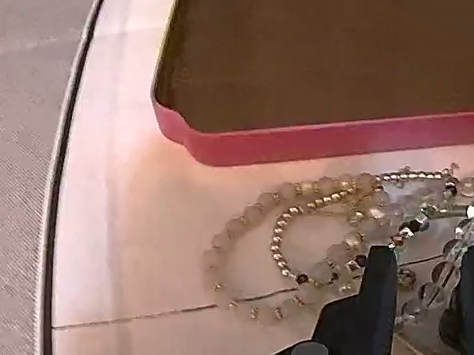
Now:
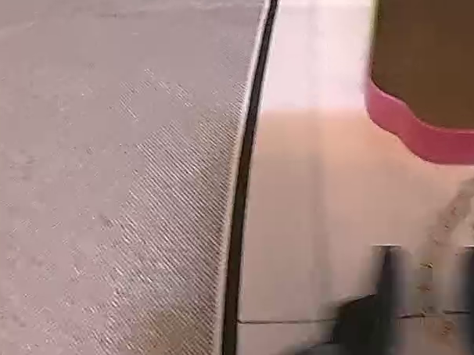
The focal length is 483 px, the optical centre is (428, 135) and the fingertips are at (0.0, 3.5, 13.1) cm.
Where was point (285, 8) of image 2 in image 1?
[99, 37]
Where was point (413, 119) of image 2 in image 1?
[188, 129]
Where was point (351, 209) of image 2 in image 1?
[142, 218]
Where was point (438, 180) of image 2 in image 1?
[218, 182]
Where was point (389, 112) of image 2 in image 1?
[173, 124]
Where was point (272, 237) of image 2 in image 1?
[77, 251]
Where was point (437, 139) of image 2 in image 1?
[212, 144]
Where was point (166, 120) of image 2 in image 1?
out of view
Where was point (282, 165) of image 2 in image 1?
[86, 186]
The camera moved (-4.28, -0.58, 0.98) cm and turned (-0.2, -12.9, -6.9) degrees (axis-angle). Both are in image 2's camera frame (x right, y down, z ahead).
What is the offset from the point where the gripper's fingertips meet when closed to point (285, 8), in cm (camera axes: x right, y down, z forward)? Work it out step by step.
Match in image 1: (99, 37)
Lens distortion: too large to triangulate
Depth by eye ≈ 23.3 cm
Right of the camera ≈ -7.3 cm
Down from the camera ≈ -6.5 cm
From the fingertips = (right, down, depth) − fingertips = (-7.3, -6.5, 23.3) − (0.0, 3.5, 13.1) = (-7.3, -10.0, 10.2) cm
Between the fingers? no
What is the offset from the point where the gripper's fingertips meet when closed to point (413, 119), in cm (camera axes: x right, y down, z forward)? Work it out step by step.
Match in image 1: (188, 129)
Lens distortion: too large to triangulate
Depth by eye ≈ 16.3 cm
Right of the camera = (x − centre x) × depth ÷ focal length = (413 − 428) × 16.3 ÷ 483 = -0.5 cm
Down from the camera = (y − centre y) × depth ÷ focal length = (119 − 135) × 16.3 ÷ 483 = -0.5 cm
From the fingertips = (right, down, depth) − fingertips = (-0.5, -0.5, 16.3) − (0.0, 3.5, 13.1) = (-0.5, -4.0, 3.2) cm
Between the fingers? no
